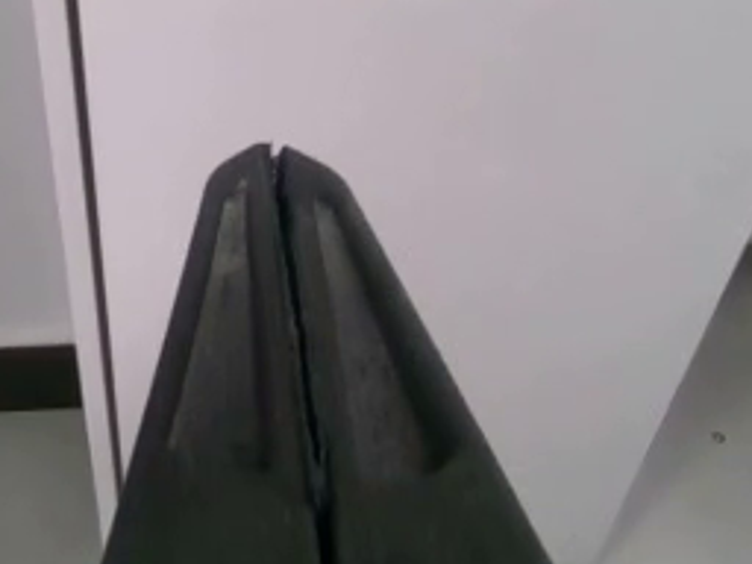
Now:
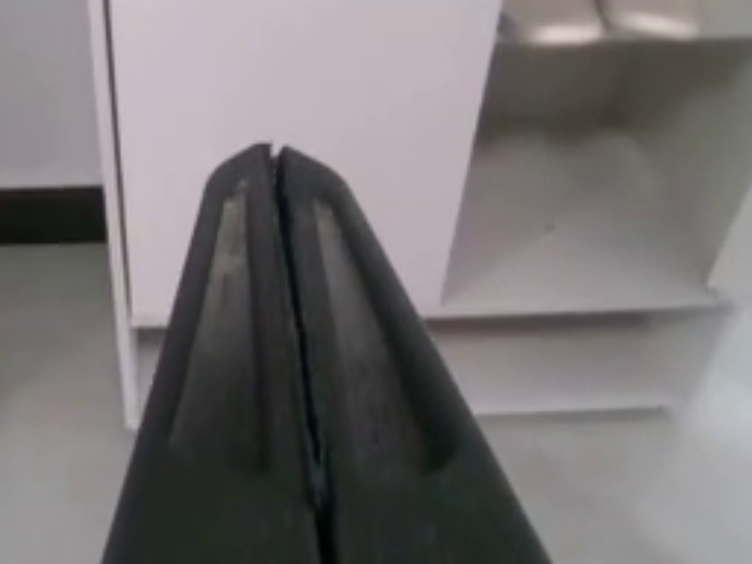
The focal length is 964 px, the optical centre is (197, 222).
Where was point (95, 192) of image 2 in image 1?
[71, 345]
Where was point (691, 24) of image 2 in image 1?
out of view
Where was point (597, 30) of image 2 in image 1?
out of view
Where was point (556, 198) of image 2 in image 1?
[717, 386]
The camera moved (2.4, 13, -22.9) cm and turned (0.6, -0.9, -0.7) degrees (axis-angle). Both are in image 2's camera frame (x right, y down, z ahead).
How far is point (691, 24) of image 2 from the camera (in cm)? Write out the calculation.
Match in image 1: out of view, so can't triangulate
Estimated depth ~ 61.5 cm
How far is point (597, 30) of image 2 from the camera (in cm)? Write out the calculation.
Match in image 1: out of view, so can't triangulate
Estimated depth ~ 61.1 cm
